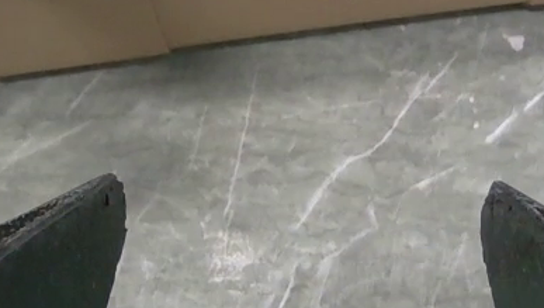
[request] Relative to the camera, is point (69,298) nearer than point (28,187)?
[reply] yes
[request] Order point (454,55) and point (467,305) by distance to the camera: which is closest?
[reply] point (467,305)
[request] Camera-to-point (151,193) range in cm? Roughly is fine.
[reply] 30 cm
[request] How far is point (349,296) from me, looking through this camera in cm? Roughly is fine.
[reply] 26 cm
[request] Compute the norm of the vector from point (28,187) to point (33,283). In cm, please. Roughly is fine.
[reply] 22 cm
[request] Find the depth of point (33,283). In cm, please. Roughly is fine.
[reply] 11 cm
